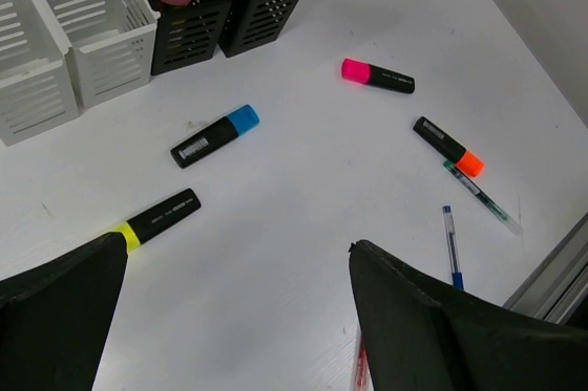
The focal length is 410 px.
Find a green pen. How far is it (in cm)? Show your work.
Position in the image: (465, 180)
Opposite edges: (444, 162), (521, 233)
Size in pixels = √((521 - 444)² + (233 - 162)²) = 105 px
Actual size ≈ 14.5 cm
Depth = focal length × actual size / size in pixels = 410 × 14.5 / 105 = 56.6 cm
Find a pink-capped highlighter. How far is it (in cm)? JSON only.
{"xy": [355, 70], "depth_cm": 52.2}
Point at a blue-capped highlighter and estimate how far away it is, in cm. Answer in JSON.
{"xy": [225, 130], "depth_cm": 44.6}
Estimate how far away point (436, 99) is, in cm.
56.9
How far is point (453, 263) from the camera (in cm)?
50.5
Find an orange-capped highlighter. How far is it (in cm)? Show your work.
Position in the image: (452, 149)
Opposite edges: (418, 120), (479, 172)
Size in pixels = √((479 - 418)² + (172 - 120)²) = 80 px
Actual size ≈ 10.6 cm
Depth = focal length × actual size / size in pixels = 410 × 10.6 / 80 = 54.3 cm
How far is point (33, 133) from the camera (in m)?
0.396
